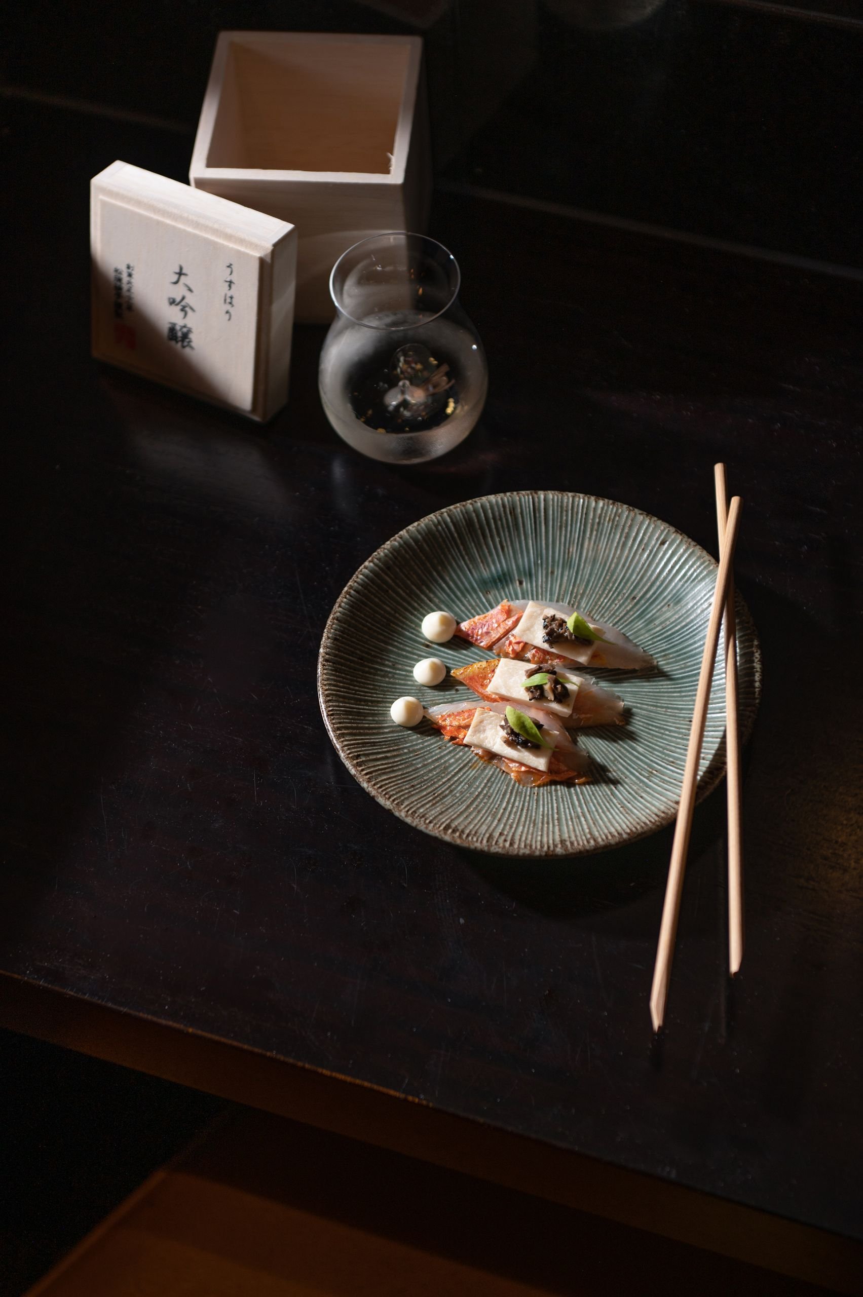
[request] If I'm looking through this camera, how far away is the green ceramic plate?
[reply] 71.1 cm
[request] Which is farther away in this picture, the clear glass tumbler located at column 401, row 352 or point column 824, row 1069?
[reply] The clear glass tumbler located at column 401, row 352
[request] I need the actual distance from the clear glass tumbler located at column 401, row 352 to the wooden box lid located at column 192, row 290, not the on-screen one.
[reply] 9.9 cm
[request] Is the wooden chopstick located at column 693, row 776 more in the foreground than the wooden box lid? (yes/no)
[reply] Yes
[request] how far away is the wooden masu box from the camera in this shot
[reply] 81.4 cm
